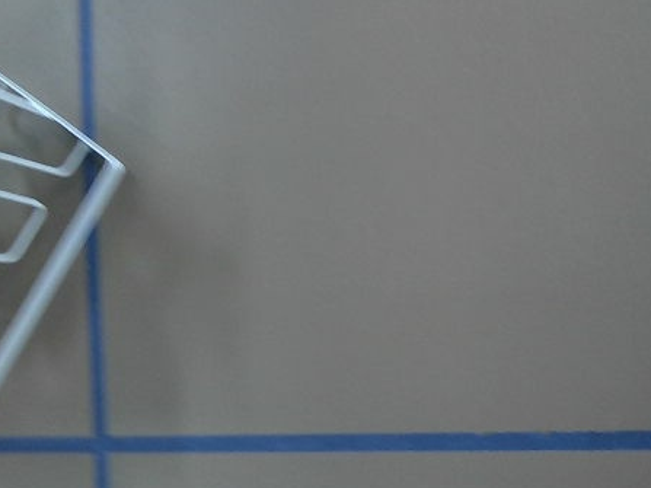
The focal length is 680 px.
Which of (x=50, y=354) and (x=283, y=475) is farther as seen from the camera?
(x=50, y=354)

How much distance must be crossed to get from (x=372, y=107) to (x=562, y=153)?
10.2 cm

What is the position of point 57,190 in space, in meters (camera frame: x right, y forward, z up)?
(-0.162, 0.412, 0.033)

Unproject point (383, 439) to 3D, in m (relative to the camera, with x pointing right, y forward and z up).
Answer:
(0.030, 0.353, -0.101)

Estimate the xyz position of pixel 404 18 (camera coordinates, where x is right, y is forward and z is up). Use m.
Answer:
(0.042, 0.363, 0.122)

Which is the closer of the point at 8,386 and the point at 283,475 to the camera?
the point at 283,475

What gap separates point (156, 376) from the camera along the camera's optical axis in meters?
0.39

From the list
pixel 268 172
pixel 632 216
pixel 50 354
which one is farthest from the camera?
pixel 50 354

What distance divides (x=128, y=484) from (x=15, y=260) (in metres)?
0.15

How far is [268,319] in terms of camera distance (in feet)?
1.22

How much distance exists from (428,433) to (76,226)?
236mm

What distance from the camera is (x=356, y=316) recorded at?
360mm

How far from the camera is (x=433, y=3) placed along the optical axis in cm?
35.9

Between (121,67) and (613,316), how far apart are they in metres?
0.31

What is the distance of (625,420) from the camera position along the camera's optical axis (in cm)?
32.3

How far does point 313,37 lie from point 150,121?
10.8cm

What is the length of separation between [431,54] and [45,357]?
0.934 ft

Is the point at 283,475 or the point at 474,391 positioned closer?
the point at 474,391

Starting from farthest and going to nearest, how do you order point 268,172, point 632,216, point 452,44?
point 268,172 → point 452,44 → point 632,216

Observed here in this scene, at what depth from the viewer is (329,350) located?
1.191 feet

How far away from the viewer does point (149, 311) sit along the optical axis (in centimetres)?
39.3

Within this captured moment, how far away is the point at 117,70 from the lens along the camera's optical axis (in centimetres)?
40.6

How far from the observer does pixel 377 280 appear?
1.174ft
